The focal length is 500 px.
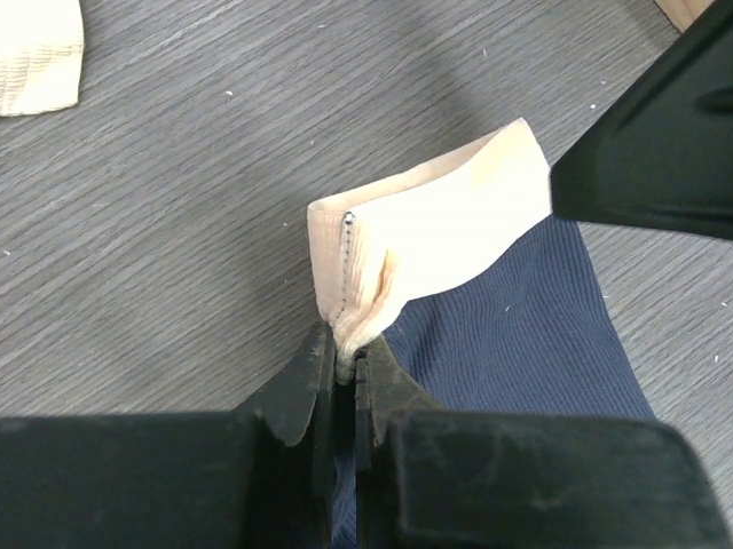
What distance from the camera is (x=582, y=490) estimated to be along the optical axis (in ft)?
0.103

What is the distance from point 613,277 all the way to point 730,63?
0.455 feet

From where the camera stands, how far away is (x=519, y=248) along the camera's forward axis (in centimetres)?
18.6

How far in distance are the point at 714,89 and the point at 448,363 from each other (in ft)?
0.404

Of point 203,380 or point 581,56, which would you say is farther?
point 581,56

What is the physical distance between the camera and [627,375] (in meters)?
0.201

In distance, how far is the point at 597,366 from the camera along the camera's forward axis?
0.644ft

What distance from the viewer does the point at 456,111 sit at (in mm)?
197

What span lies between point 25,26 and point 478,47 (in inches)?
6.32

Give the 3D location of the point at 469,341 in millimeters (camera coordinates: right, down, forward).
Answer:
(38, 25, 187)

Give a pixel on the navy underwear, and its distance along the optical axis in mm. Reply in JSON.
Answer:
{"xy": [530, 332], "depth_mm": 194}

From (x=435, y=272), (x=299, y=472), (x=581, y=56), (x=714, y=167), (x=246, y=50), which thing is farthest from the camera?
(x=581, y=56)

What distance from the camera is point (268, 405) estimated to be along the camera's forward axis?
83 millimetres

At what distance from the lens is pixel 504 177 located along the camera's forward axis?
0.171 m

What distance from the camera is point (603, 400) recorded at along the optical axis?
0.196 m

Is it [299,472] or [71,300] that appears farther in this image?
[71,300]

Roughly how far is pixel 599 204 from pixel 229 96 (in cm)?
13.7

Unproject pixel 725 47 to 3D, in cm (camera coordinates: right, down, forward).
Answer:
(5.7, -3.6, 8.0)
